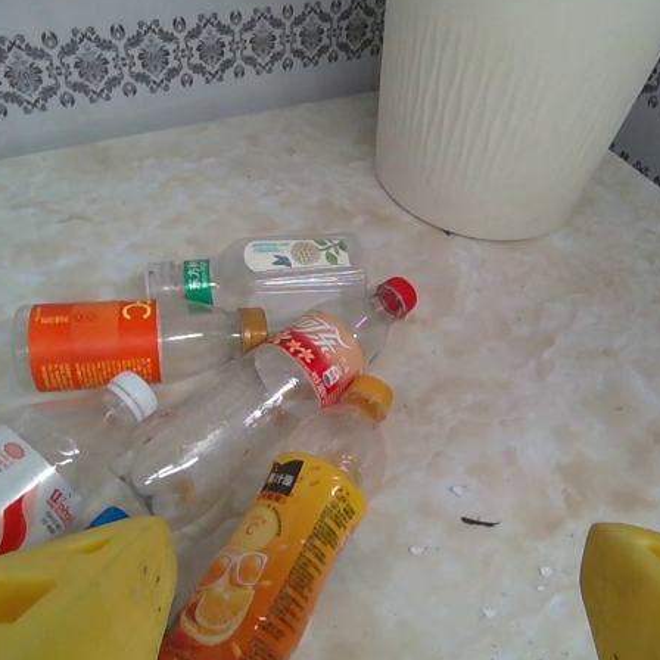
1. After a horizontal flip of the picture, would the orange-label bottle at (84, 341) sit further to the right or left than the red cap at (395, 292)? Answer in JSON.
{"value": "right"}
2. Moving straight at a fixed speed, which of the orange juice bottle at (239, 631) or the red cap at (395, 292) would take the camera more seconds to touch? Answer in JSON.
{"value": "the red cap"}
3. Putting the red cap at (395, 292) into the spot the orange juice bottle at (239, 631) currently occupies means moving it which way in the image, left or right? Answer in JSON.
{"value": "left"}
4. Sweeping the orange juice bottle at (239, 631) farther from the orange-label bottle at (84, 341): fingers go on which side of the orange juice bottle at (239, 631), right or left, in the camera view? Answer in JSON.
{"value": "left"}
